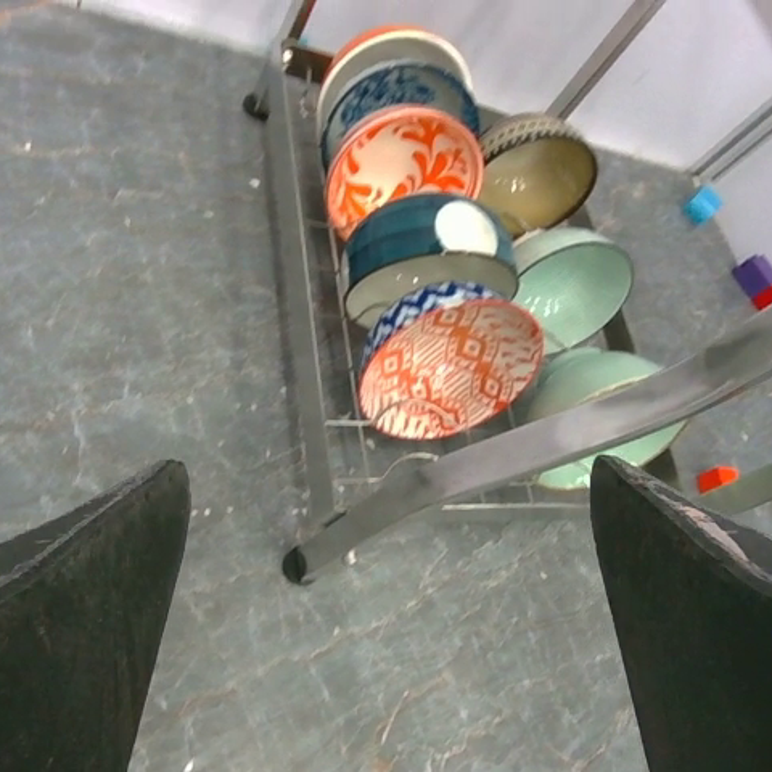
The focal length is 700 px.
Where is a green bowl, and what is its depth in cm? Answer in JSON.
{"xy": [586, 373], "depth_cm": 43.6}
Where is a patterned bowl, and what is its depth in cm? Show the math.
Pixel: (410, 148)
Endpoints: (326, 186), (474, 137)
Span in the image = sqrt((474 - 326)**2 + (186 - 137)**2) = 156 px
True span ~ 10.7 cm
Depth = focal length * true span / span in the image = 700 * 10.7 / 156 = 48.0 cm
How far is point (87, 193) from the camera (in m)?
0.464
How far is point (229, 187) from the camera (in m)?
0.525
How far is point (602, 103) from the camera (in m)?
0.801
